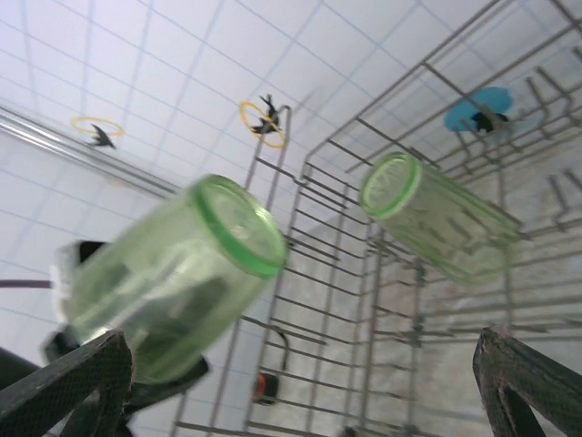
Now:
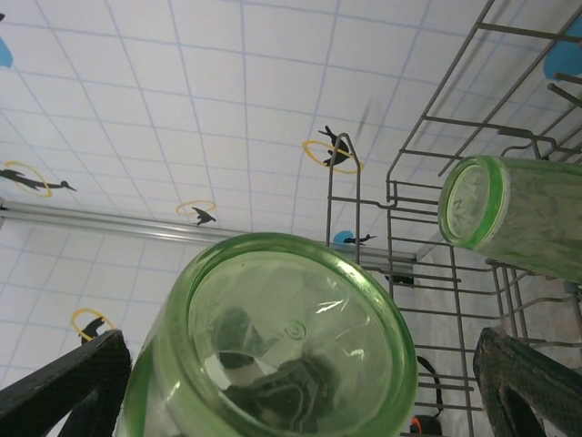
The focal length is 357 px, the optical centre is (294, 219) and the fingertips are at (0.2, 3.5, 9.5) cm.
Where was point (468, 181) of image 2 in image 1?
[391, 168]
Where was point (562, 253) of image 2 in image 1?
[428, 237]
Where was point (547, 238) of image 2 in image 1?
[424, 224]
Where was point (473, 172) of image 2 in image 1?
[396, 164]
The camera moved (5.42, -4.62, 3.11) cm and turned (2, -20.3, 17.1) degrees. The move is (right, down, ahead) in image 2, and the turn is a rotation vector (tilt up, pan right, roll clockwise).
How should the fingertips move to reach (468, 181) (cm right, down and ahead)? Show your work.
Same point in image 1: (391, 168)
Lens distortion: small
Without the rotation = (391, 168) rotated by (-2, 20.3, -17.1) degrees = (523, 121)
Disparity in y = 121 - 181 = -60 px
Pixels from centre = 121 - 219 = -98 px
Depth = (focal length * move down - pixels from centre * move ahead) / disparity = (357 * (-4.62) - (-98) * 3.11) / (-60) = (-1649.34 - (-304.78)) / (-60) = -1344.56 / (-60) = 22.4 cm
Right of the camera = (x - centre x) * depth / focal length = (468 - 294) * 22.4 / 357 = 10.9 cm
Down from the camera = (y - centre y) * depth / focal length = (181 - 219) * 22.4 / 357 = -2.4 cm
From the fingertips = (right, down, depth) - fingertips = (10.9, -2.4, 22.4) - (0.2, 3.5, 9.5) = (10.7, -5.9, 12.9) cm
Between the fingers? no
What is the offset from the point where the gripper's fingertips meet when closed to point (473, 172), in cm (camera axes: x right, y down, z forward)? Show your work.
Same point in image 1: (396, 164)
Lens distortion: small
Without the rotation = (396, 164) rotated by (-2, 20.3, -17.1) degrees = (527, 115)
Disparity in y = 115 - 172 = -57 px
Pixels from centre = 115 - 219 = -104 px
Depth = (focal length * move down - pixels from centre * move ahead) / disparity = (357 * (-4.62) - (-104) * 3.11) / (-57) = (-1649.34 - (-323.44)) / (-57) = -1325.9 / (-57) = 23.3 cm
Right of the camera = (x - centre x) * depth / focal length = (473 - 294) * 23.3 / 357 = 11.7 cm
Down from the camera = (y - centre y) * depth / focal length = (172 - 219) * 23.3 / 357 = -3.1 cm
From the fingertips = (right, down, depth) - fingertips = (11.7, -3.1, 23.3) - (0.2, 3.5, 9.5) = (11.5, -6.6, 13.8) cm
Between the fingers? no
